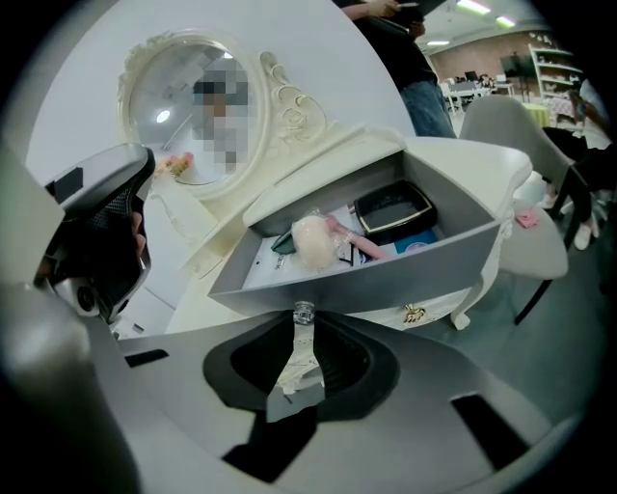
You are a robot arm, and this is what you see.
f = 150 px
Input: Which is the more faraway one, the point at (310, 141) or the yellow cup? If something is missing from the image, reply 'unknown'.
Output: unknown
Input: Which is nearest the camera out of the point at (353, 114) and the point at (369, 230)?
Output: the point at (369, 230)
Input: how far between the point at (389, 204) and the point at (369, 222)
Output: around 3.2 cm
Input: Locate a black tray with one point. If something is missing from the image, reply 'unknown'.
Output: (393, 208)
